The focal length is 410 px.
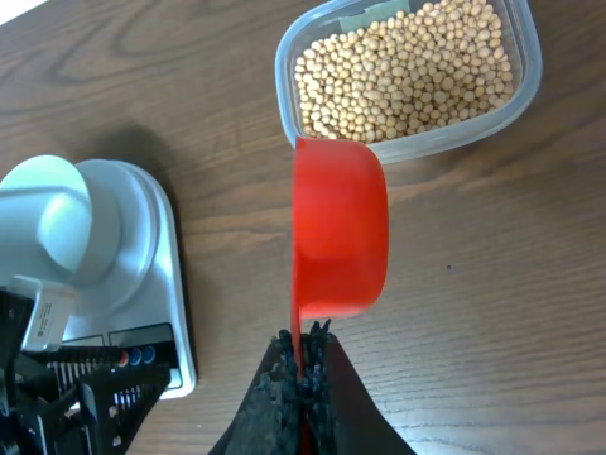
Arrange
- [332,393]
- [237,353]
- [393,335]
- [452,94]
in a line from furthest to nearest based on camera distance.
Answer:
[237,353] → [393,335] → [452,94] → [332,393]

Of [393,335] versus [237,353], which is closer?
[393,335]

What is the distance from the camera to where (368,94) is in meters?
0.283

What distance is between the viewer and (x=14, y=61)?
0.482 metres

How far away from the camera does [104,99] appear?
0.427 m

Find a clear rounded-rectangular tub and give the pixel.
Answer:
(529, 76)

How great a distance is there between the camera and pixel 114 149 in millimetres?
413

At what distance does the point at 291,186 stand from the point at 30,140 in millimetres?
324

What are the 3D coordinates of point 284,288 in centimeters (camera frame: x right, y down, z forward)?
(-1.5, 5.0, 33.5)

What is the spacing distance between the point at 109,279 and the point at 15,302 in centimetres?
10.1

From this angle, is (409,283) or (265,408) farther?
(409,283)

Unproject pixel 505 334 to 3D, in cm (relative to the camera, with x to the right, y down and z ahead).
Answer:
(13.8, 7.3, 28.3)

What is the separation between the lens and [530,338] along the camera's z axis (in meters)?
0.278

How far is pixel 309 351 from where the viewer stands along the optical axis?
88 mm

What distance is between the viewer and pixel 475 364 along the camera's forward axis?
28.6cm

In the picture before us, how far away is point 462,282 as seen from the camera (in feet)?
0.970

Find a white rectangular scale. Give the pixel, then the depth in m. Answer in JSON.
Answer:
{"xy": [166, 297], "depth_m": 0.343}

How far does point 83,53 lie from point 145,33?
0.275 feet

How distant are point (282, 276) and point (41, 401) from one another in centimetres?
18.2
